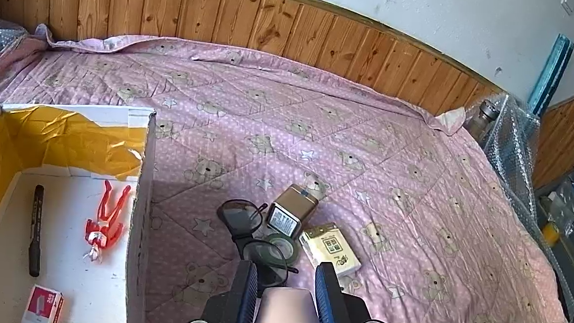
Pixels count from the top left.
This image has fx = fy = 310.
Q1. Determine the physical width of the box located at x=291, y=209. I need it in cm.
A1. Looks like 4.8 centimeters.

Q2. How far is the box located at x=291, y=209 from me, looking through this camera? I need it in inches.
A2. The box located at x=291, y=209 sits about 15.3 inches away.

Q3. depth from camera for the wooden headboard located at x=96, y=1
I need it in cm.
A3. It's roughly 52.2 centimeters from the lens.

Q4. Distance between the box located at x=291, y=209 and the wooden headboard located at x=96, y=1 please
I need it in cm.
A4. They're about 67.9 centimeters apart.

